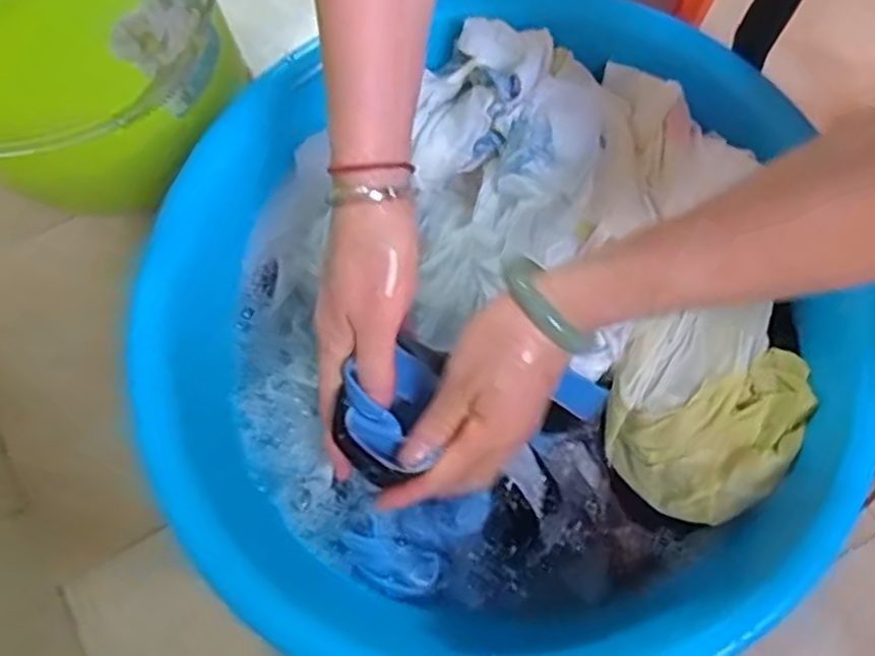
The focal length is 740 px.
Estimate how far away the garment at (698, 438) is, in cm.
54.1
